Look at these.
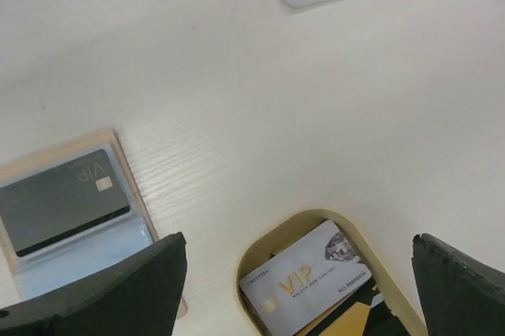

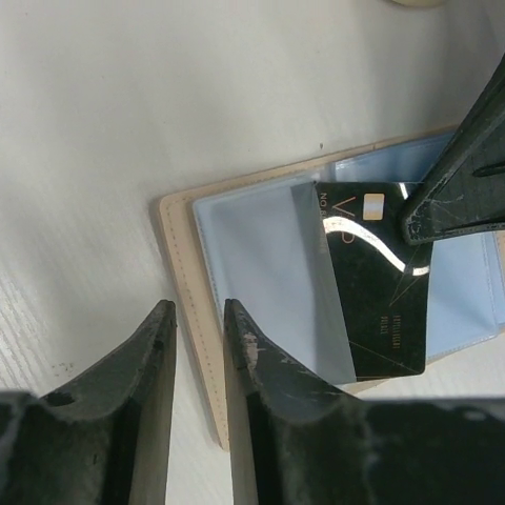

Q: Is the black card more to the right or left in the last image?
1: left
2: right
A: 2
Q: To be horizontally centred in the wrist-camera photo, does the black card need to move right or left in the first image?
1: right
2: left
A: 1
